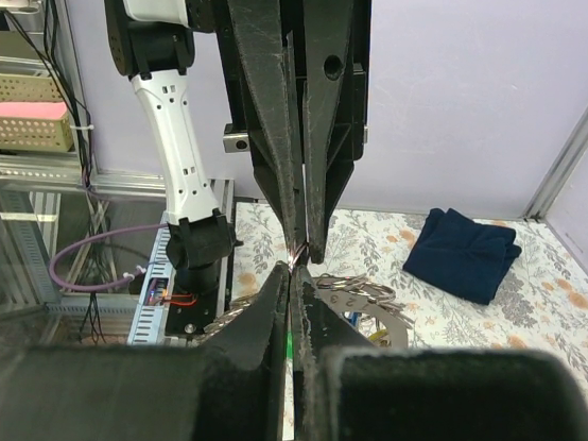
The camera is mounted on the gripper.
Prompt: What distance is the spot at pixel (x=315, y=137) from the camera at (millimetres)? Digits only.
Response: 172

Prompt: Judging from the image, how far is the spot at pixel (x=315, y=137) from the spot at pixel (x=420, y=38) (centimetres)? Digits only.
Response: 68.0

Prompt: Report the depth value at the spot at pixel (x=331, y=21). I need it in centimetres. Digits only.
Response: 16.7

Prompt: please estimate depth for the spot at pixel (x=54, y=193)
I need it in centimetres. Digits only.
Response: 83.6

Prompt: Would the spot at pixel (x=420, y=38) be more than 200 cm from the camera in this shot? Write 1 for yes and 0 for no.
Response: 0

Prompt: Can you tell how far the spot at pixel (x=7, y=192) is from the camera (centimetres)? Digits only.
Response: 82.4

